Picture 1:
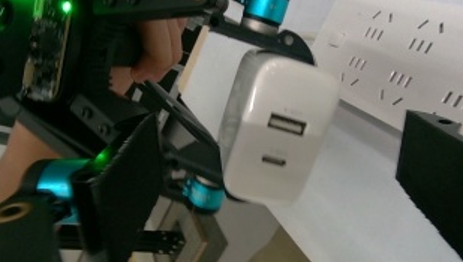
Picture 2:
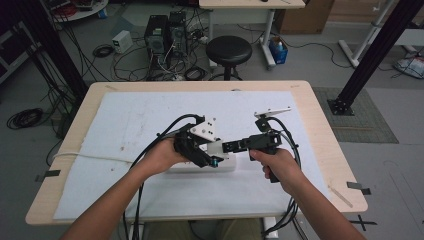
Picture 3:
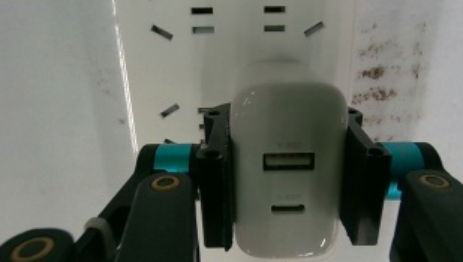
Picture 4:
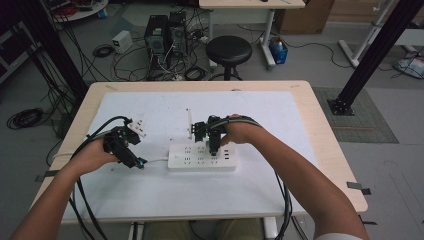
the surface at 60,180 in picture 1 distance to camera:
7.4 cm
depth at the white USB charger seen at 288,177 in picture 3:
9.1 cm
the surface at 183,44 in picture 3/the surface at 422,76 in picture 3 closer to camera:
the surface at 183,44 in picture 3
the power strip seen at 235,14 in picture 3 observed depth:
11.3 cm
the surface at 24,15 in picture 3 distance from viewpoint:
13.8 cm
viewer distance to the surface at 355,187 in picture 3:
8.5 cm
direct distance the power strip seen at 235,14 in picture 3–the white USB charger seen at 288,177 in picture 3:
6.0 cm
